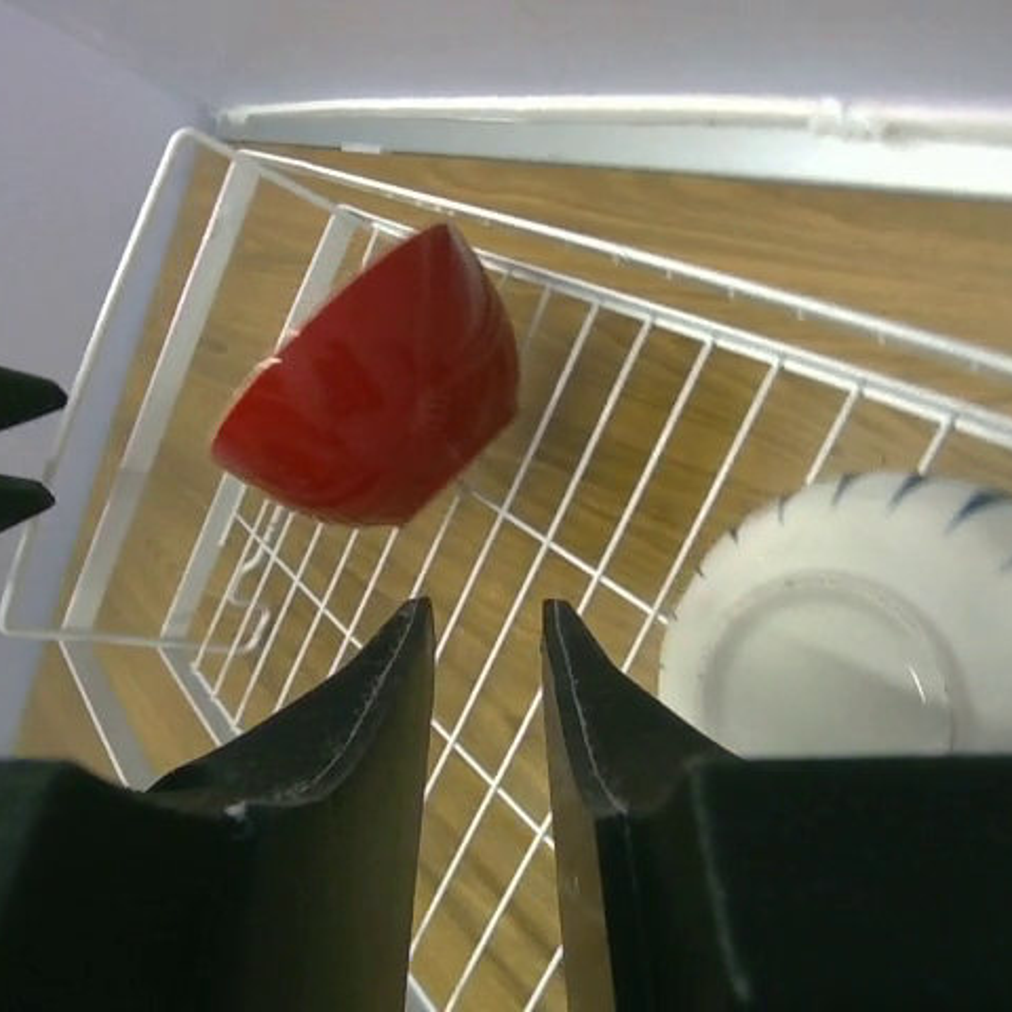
Q1. Which way should the gripper drift, right or left, to bump into the dish rack seen at (x=671, y=416)?
A. left
B. right
A1. B. right

Q2. Taking x to grow rightward, would the offset dx = x_centre - x_object for the dish rack seen at (x=671, y=416) be positive or negative?
A. negative
B. positive
A2. A. negative

